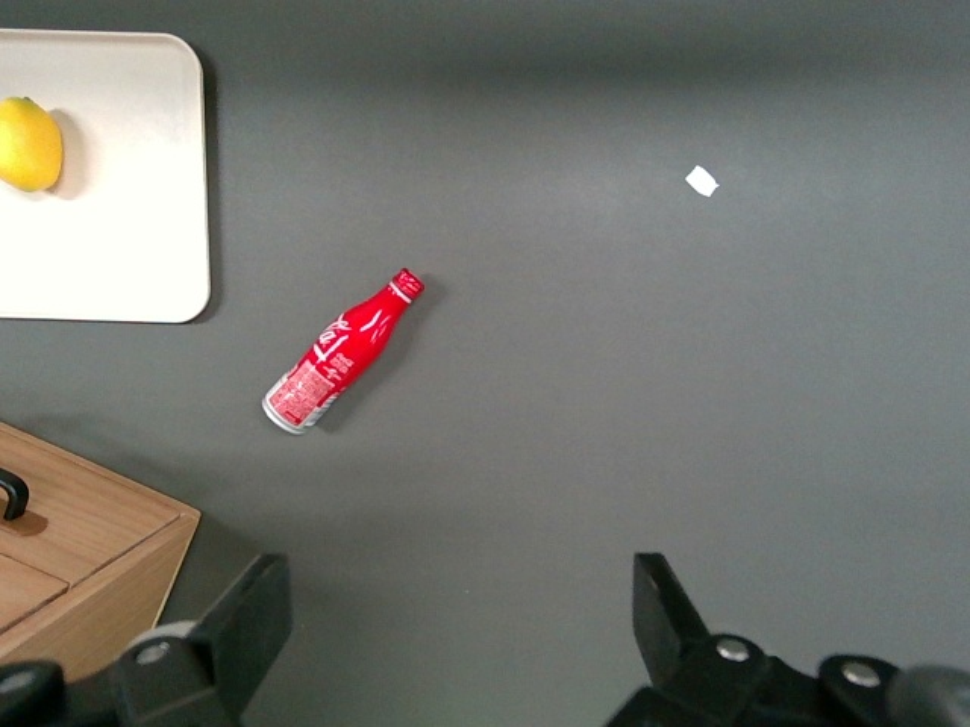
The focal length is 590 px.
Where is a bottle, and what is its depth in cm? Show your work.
Location: (352, 341)
Opposite edges: (275, 423), (415, 276)
Span in pixels = sqrt((415 - 275)^2 + (423 - 276)^2) = 203 px
True span ≈ 18.6 cm
Distance from the camera = focal length * true span / span in pixels = 590 * 18.6 / 203 = 54.1 cm
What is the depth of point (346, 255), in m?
0.571
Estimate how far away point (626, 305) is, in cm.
57.4
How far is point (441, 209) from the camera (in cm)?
56.5
